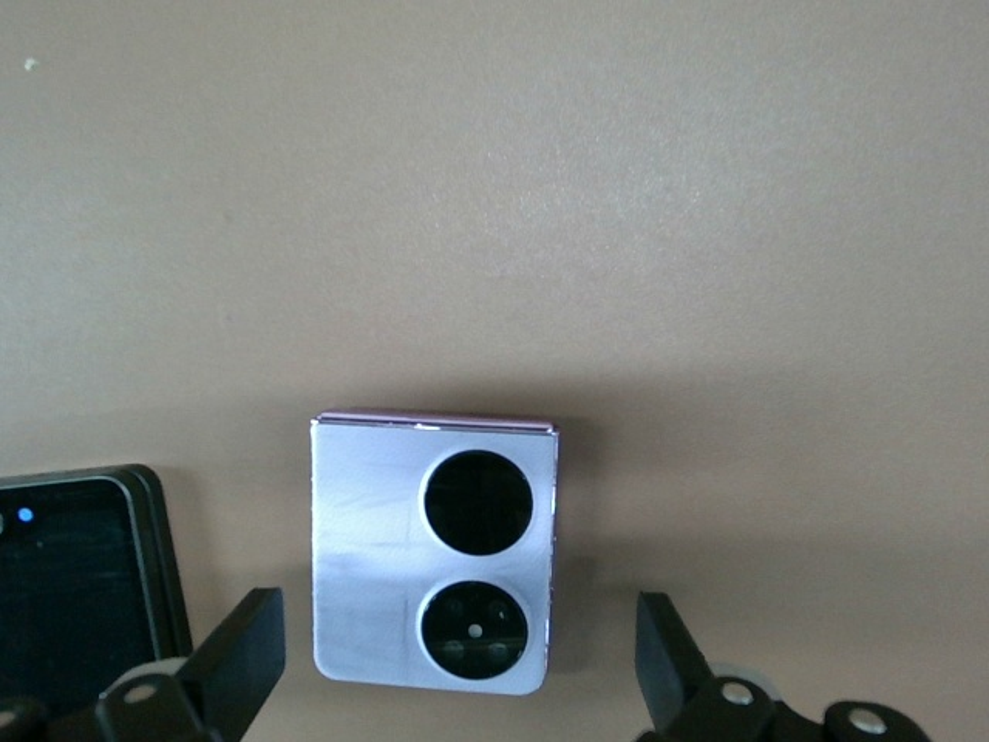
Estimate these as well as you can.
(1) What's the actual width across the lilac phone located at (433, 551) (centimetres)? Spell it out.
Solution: seven centimetres
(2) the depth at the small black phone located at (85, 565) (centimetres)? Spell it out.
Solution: nineteen centimetres
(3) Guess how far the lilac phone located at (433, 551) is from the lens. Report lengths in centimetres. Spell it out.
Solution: eighteen centimetres
